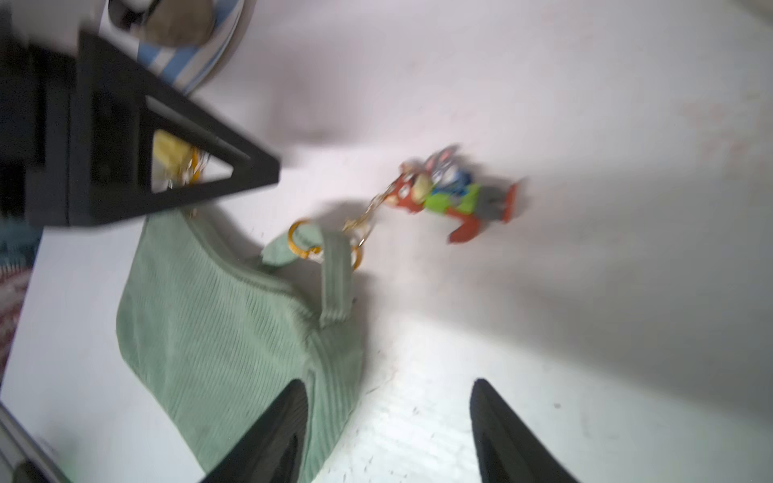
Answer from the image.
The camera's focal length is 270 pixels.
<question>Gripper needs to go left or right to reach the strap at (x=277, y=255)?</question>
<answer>Left</answer>
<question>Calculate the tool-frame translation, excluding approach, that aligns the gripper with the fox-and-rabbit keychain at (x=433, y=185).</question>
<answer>Right 27 mm / up 40 mm</answer>
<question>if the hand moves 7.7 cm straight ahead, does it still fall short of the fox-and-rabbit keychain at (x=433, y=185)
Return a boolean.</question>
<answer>True</answer>
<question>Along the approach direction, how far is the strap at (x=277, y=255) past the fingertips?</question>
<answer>About 127 mm</answer>
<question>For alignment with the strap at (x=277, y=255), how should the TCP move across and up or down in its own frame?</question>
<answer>Left 90 mm / down 21 mm</answer>
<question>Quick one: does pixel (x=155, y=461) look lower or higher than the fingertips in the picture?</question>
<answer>Lower</answer>
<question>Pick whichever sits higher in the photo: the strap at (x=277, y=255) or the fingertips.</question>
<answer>The strap at (x=277, y=255)</answer>
